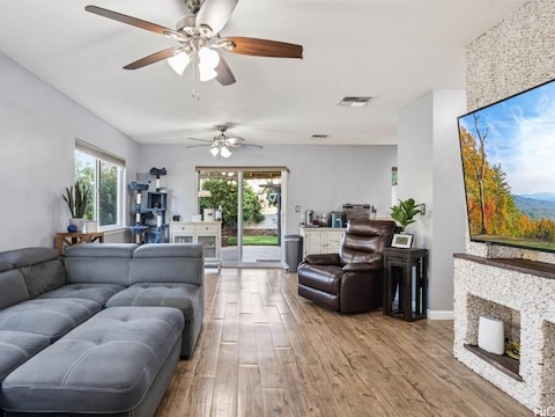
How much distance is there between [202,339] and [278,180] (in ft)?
15.5

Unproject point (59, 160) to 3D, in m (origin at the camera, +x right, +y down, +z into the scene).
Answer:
(-2.49, -0.55, 3.62)

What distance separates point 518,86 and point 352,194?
4861 millimetres

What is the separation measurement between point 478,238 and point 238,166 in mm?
5050

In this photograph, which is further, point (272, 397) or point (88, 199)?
point (88, 199)

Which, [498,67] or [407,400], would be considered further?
[498,67]

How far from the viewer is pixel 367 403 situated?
6.93 feet

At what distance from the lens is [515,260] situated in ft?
8.07

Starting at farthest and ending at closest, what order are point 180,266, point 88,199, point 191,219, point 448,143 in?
point 191,219 > point 88,199 > point 448,143 > point 180,266

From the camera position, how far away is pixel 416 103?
13.9 feet

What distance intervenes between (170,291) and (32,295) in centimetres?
108

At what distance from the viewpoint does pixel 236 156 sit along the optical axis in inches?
277

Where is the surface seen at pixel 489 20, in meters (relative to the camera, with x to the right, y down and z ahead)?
(1.47, -1.32, 2.53)

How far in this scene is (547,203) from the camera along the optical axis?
2.06m

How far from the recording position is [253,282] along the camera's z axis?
5558 mm

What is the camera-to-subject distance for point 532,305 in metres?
2.09

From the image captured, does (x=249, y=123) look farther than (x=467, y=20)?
Yes

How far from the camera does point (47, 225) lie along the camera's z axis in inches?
133

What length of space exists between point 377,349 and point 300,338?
66 centimetres

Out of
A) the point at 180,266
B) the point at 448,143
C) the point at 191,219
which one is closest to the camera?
the point at 180,266

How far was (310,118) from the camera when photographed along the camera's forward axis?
16.6ft

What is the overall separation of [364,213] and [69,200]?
17.6ft

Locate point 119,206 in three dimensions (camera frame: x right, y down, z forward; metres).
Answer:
(-2.93, -0.03, 5.97)
